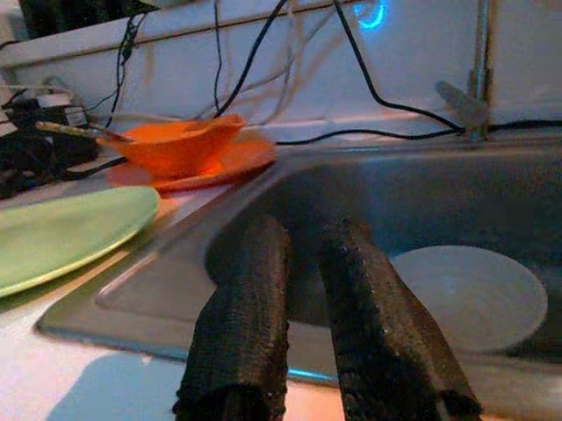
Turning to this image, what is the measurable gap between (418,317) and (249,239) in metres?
0.042

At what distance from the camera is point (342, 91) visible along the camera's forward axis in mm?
546

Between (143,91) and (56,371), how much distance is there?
0.604 meters

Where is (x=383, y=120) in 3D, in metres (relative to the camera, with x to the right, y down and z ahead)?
(0.157, -0.133, 0.541)

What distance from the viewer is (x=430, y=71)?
1.611 ft

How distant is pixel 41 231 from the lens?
323 millimetres

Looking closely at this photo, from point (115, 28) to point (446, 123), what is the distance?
57.5 cm

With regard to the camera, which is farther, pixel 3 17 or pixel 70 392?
pixel 3 17

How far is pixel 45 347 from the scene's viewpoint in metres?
0.176

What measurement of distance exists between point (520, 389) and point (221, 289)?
11.0 centimetres

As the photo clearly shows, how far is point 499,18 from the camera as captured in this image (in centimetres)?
44.3

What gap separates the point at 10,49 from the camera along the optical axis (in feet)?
2.448

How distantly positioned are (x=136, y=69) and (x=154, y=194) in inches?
15.99

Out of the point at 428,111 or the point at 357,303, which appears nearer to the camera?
the point at 357,303

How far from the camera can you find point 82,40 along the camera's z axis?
2.174 feet

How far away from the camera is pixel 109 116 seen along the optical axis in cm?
70.3

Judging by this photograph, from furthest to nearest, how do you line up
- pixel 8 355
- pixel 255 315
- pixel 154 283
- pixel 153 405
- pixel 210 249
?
pixel 210 249
pixel 154 283
pixel 8 355
pixel 153 405
pixel 255 315

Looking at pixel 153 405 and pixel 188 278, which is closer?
pixel 153 405

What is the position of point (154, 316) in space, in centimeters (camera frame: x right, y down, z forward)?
(-6.6, 5.7, 18.2)

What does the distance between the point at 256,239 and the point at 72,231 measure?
289 mm

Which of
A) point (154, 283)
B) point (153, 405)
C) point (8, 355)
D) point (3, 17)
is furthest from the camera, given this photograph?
point (3, 17)

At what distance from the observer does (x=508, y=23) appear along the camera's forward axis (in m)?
0.442

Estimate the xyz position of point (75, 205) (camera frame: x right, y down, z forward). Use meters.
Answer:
(-0.223, -0.001, 0.382)
